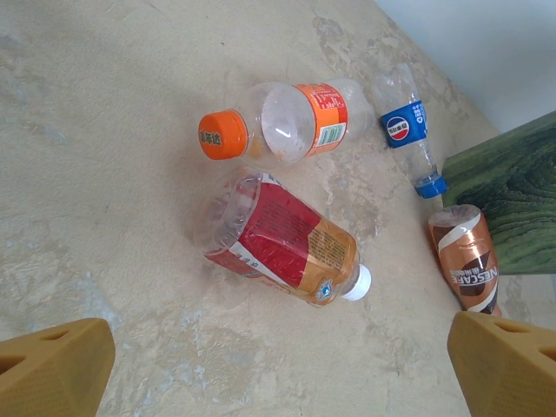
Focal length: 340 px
To separate the brown bottle at <466, 265> from the orange-capped bottle at <287, 122> by inserting the gripper between them, on which side of the brown bottle at <466, 265> does it enter in the image, left or right? left
If a level laser beam moves downward across the image from its top, which of the blue-labelled bottle at <407, 130> or the red-labelled bottle at <282, 243> does it cross first? the blue-labelled bottle
For an arm entering from the left edge of the camera's view, which of the red-labelled bottle at <282, 243> or the brown bottle at <466, 265> is first in line? the red-labelled bottle
Is the horizontal gap from the bin at <512, 204> to the left edge bigger than half the image width? yes
If you stuck a marker halfway between the blue-labelled bottle at <407, 130> and the red-labelled bottle at <282, 243>, which side of the marker would the blue-labelled bottle at <407, 130> be on, right or left? right
To slide the bin at <512, 204> toward the centre of the photo, which side of it should you push on, left or right? right
